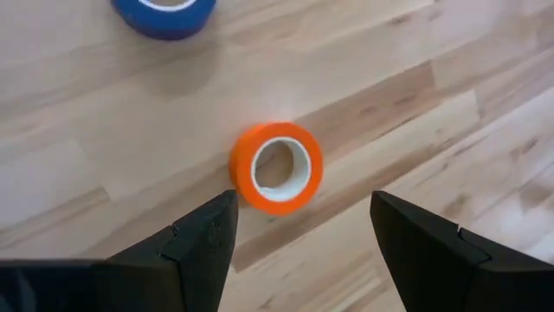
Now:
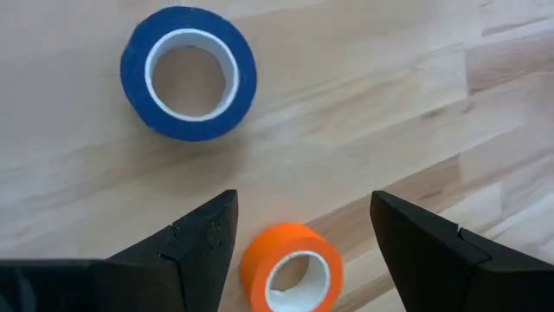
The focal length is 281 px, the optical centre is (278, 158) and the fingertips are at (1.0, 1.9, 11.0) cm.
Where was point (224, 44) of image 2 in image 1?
out of view
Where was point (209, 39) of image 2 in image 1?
out of view
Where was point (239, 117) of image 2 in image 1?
[208, 9]
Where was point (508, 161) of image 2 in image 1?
[482, 67]
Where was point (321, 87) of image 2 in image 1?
out of view
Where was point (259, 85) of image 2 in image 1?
out of view
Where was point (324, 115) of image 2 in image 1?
[292, 19]
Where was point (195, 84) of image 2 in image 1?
out of view
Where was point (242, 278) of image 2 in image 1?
[229, 169]
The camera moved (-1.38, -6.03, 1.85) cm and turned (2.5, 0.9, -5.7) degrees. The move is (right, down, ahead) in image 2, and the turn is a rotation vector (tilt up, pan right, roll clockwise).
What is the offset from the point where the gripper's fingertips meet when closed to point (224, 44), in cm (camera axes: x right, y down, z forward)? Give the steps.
Match in image 1: out of view, so can't triangulate
Estimated depth ≈ 13.3 cm
Right of the camera = (x − centre x) × depth ÷ focal length = (224 − 278) × 13.3 ÷ 281 = -2.6 cm
Down from the camera = (y − centre y) × depth ÷ focal length = (44 − 158) × 13.3 ÷ 281 = -5.4 cm
Offset = (right, down, depth) − fingertips = (-2.6, -5.4, 13.3) − (1.0, 1.9, 11.0) = (-3.6, -7.3, 2.3) cm
Would the fingertips close on that exact spot? no
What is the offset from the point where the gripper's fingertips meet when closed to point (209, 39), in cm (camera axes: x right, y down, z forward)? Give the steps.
Match in image 1: out of view, so can't triangulate
Estimated depth ≈ 13.1 cm
Right of the camera = (x − centre x) × depth ÷ focal length = (209 − 278) × 13.1 ÷ 281 = -3.2 cm
Down from the camera = (y − centre y) × depth ÷ focal length = (39 − 158) × 13.1 ÷ 281 = -5.5 cm
Offset = (right, down, depth) − fingertips = (-3.2, -5.5, 13.1) − (1.0, 1.9, 11.0) = (-4.2, -7.4, 2.1) cm
Would the fingertips close on that exact spot? no
